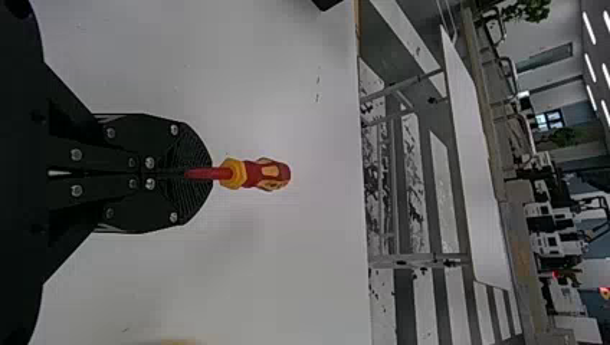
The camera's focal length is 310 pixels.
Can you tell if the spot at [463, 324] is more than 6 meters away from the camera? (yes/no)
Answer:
no
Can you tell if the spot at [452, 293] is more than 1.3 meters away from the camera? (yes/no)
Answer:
yes
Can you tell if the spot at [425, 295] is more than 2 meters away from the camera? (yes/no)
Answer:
yes
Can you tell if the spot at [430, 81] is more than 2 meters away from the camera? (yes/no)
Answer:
yes
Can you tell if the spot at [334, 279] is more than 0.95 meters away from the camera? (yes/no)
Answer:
no
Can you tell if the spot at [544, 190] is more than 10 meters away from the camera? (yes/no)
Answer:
no
